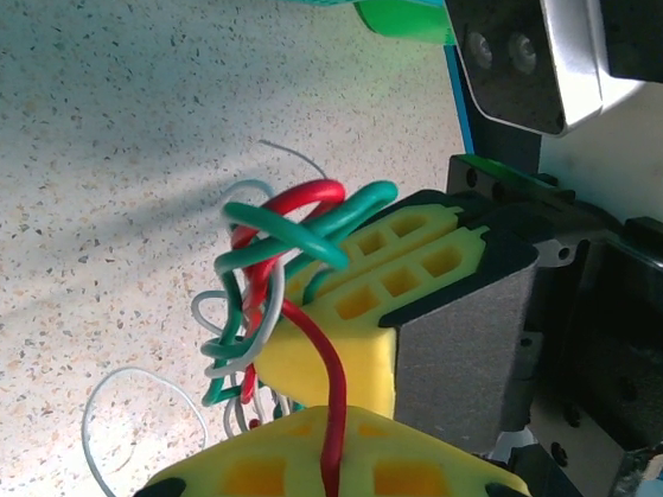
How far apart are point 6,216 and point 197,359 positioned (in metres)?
0.113

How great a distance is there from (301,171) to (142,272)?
5.54 inches

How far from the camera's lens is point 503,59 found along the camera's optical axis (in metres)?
0.111

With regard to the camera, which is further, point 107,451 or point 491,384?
point 107,451

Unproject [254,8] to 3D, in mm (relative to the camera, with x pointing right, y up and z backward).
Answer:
(-50, 156, -303)

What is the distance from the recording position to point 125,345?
0.215m

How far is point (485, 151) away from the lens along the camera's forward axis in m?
0.617

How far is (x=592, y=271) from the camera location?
0.373ft

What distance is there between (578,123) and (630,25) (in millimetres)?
21

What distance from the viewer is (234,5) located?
0.289 metres

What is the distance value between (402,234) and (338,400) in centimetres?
6.4

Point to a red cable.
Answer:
(331, 387)

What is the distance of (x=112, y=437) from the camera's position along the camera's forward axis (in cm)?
20.6

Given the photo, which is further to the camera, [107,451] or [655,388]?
[107,451]

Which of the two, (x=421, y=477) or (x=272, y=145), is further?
(x=272, y=145)

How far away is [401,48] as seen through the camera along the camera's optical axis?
465 mm

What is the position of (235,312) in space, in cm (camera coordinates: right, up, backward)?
(-2.4, -1.6, -11.3)

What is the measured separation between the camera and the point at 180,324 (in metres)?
0.240
